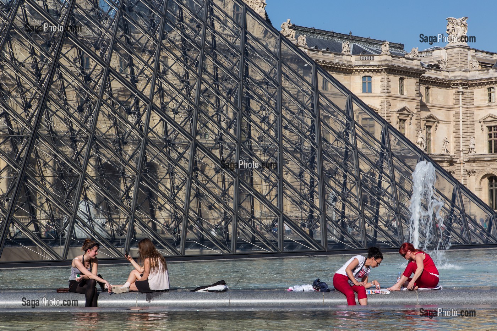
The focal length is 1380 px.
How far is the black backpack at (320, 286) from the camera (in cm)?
1692.2
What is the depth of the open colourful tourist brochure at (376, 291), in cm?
1673.4
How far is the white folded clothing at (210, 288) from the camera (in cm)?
1673.4
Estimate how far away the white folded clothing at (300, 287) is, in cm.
1698.4
